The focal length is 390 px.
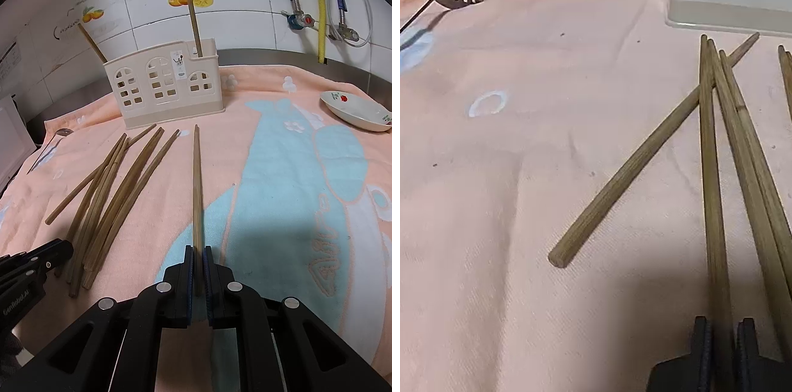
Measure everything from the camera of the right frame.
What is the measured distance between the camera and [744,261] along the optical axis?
13.7 cm

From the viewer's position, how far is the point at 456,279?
0.485ft

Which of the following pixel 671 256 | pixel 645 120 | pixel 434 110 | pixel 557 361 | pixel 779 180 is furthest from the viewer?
pixel 434 110

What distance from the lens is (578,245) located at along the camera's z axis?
151mm

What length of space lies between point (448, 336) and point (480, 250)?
38 mm

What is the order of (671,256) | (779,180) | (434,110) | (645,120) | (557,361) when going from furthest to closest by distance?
1. (434,110)
2. (645,120)
3. (779,180)
4. (671,256)
5. (557,361)

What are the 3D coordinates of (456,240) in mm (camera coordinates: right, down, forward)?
(-61, 17, 161)

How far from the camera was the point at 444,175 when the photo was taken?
19.1 centimetres

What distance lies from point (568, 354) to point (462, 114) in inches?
6.41

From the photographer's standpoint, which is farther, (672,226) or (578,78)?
(578,78)

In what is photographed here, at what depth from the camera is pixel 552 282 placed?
142 mm

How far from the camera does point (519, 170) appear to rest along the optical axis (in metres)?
0.19

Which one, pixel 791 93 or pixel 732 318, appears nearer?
pixel 732 318

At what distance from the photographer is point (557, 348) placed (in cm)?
12.4

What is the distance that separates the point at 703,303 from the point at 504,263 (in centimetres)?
7.7

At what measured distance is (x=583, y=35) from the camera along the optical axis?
288mm

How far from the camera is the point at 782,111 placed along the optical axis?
0.20 metres

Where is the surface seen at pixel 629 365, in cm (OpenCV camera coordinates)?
(0.9, 5.3, 11.7)

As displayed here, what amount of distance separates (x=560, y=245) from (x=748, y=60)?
18.8 centimetres

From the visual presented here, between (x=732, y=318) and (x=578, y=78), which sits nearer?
(x=732, y=318)

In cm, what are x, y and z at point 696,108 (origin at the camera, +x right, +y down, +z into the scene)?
(5.4, -4.8, 20.8)

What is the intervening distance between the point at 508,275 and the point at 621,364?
55 mm

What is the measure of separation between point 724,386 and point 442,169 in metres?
0.17
